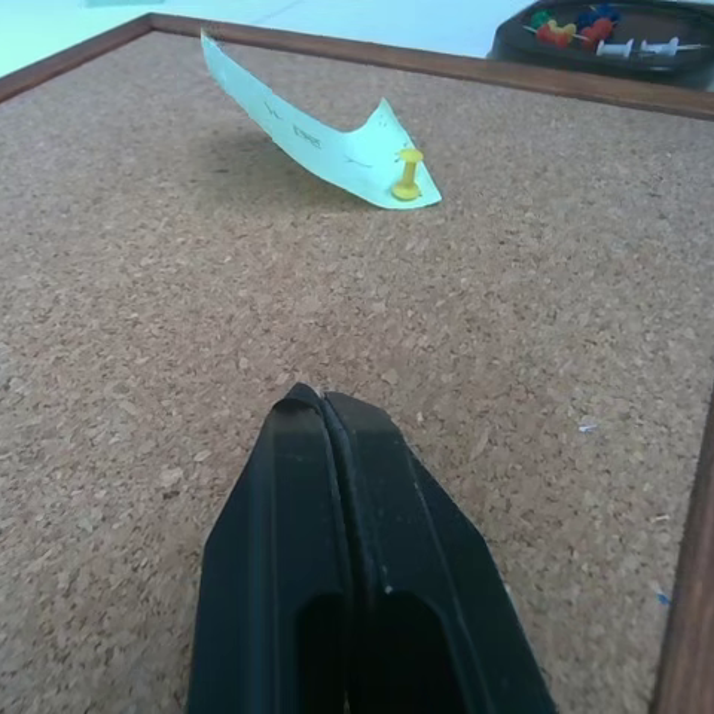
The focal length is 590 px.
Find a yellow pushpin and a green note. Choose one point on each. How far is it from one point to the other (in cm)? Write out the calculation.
Yellow pushpin: pixel (406, 189), depth ~ 16.7 cm
Green note: pixel (359, 159), depth ~ 18.1 cm
Offset in the image plane ~ 1.8 cm
Depth offset = 18.1 - 16.7 = 1.4 cm
Straight-line distance = sqrt(offset in the image plane**2 + depth offset**2) = sqrt(1.8**2 + 1.4**2) = 2.3 cm
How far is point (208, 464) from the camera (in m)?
0.108
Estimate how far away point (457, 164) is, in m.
0.178
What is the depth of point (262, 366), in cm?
12.4
